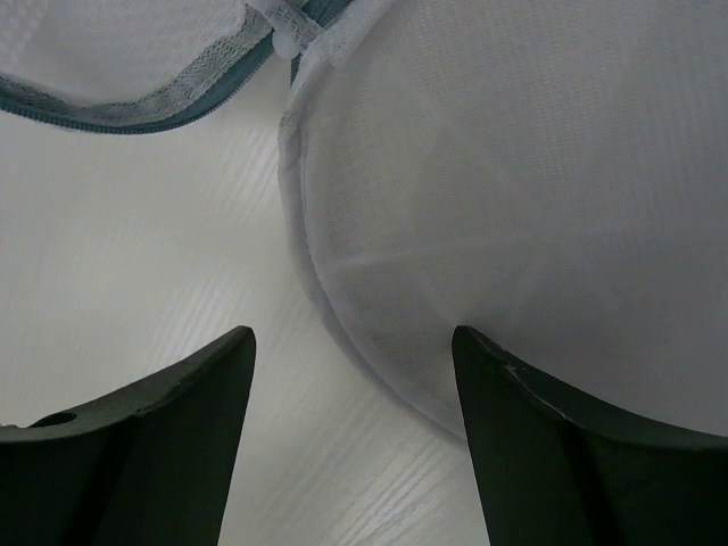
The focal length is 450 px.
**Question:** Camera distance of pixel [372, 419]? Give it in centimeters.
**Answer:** 17.6 centimeters

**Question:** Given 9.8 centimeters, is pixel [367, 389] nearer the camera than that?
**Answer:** No

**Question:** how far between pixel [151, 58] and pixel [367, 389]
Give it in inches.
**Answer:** 5.1 inches

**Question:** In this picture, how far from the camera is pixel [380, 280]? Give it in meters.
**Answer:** 0.148 meters

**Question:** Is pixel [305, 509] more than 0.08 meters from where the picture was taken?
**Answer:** Yes

